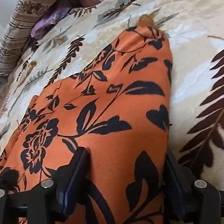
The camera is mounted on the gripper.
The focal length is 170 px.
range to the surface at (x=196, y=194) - 7.0 centimeters.
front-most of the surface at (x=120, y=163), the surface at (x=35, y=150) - The surface at (x=120, y=163).
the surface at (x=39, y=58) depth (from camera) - 57.9 centimeters.
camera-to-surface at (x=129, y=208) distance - 8.8 centimeters.
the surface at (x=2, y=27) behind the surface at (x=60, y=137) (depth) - 89.8 centimeters.
